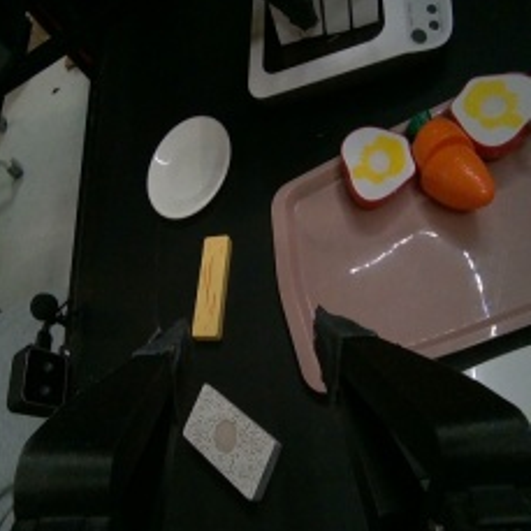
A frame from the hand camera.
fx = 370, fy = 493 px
The real-world width of the tan block is close to 28 millimetres.
